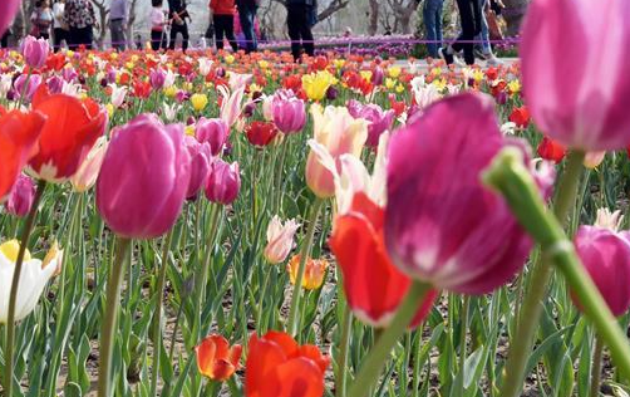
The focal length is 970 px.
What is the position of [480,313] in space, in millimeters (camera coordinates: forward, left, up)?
(2138, -355, -248)

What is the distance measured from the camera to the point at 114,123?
5.21 m

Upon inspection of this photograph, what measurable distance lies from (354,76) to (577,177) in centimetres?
473

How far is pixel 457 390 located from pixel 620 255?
570 mm

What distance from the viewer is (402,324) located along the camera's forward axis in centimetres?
50

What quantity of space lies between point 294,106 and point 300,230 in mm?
1126

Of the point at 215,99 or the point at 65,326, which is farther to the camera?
the point at 215,99

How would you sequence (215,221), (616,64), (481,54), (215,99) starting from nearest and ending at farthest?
1. (616,64)
2. (215,221)
3. (215,99)
4. (481,54)

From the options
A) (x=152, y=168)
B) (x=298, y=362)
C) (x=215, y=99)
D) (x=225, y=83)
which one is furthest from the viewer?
(x=215, y=99)

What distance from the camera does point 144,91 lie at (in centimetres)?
558

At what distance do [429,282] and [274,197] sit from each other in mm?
2751

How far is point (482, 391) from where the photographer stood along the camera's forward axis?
78.2 inches

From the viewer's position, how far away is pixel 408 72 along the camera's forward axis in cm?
899

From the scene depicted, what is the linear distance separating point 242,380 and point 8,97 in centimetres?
285

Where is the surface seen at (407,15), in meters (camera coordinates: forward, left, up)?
(50.16, -4.71, 9.37)

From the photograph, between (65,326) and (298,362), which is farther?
(65,326)

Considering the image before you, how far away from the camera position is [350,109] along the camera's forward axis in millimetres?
3201

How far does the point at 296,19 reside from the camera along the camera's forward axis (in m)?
13.7

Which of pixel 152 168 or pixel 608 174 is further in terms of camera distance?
pixel 608 174

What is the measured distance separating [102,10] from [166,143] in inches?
2248

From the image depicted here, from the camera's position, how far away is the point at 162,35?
686 inches

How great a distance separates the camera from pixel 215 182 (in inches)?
81.2

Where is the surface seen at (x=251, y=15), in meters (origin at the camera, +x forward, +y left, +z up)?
(14.73, 0.97, 2.78)
